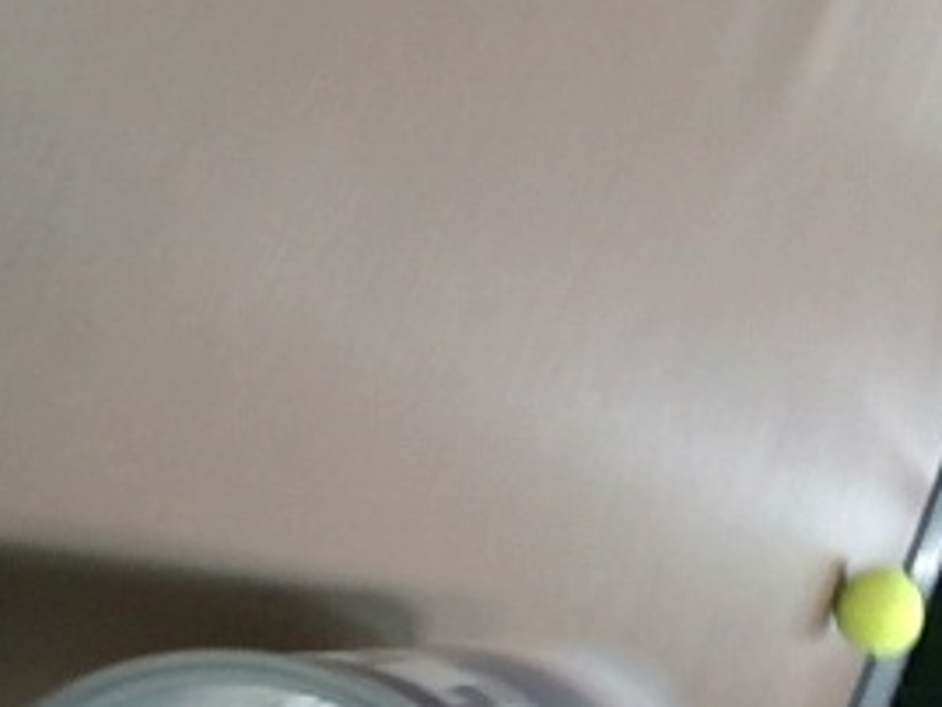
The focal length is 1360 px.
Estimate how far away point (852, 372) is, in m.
0.765
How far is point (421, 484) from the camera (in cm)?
30.6
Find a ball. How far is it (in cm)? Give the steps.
Pixel: (880, 607)
Edges: (878, 568), (878, 656)
Size in pixels = 656 − 568 = 88 px
Physical size ≈ 6.6 cm
Depth = focal length × physical size / size in pixels = 1360 × 6.6 / 88 = 102.0 cm
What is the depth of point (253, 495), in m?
0.243
